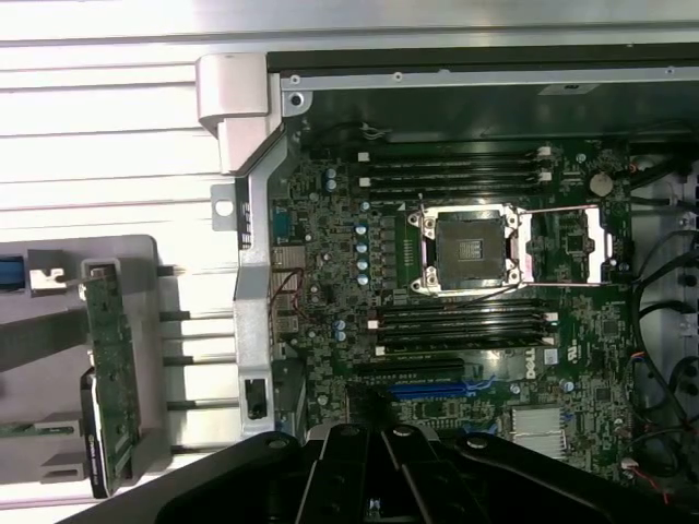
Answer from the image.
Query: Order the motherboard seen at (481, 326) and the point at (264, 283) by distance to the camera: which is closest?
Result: the point at (264, 283)
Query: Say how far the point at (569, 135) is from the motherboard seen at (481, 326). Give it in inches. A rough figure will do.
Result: 7 in
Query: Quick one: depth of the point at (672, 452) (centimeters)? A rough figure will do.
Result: 36 cm
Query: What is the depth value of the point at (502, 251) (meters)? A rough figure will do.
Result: 0.36 m
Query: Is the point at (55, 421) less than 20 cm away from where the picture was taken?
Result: nope
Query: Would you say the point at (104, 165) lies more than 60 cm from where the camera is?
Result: nope
